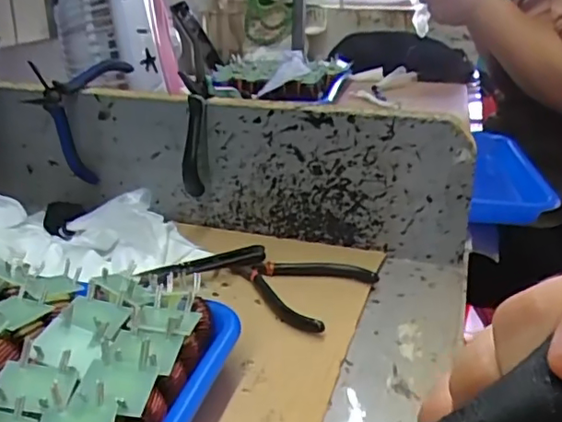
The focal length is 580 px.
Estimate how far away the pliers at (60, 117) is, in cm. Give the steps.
Opposite edges: (96, 63), (96, 184)
Physical size across the line of sight ~ 11.2 cm
Size in pixels = 184 - 63 = 121 px
Distance from the camera = focal length * physical size / size in pixels = 580 * 11.2 / 121 = 53.7 cm
